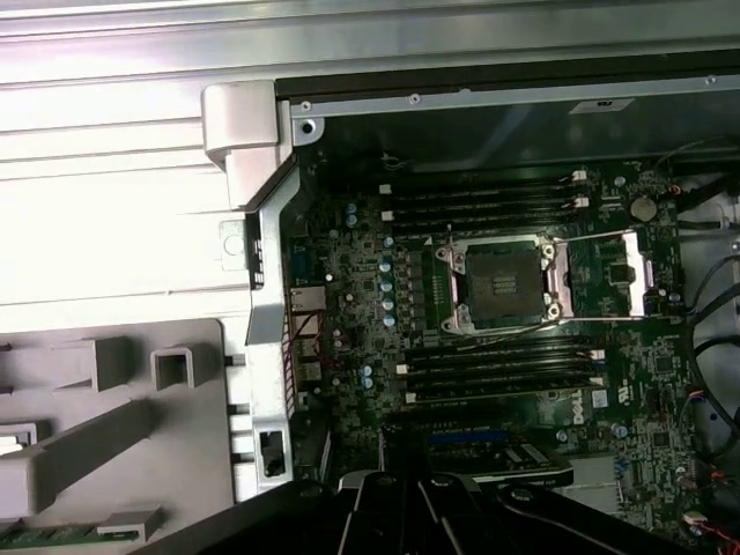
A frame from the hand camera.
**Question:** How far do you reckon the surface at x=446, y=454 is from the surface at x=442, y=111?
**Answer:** roughly 8.8 inches

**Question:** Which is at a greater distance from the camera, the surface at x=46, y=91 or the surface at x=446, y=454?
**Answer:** The surface at x=46, y=91 is more distant.

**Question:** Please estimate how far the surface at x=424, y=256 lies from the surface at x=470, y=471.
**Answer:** Looks like 6.1 inches.

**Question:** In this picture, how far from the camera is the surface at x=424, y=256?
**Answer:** It's roughly 13.9 inches from the lens.

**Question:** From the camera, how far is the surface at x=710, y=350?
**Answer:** It's 14.3 inches away.

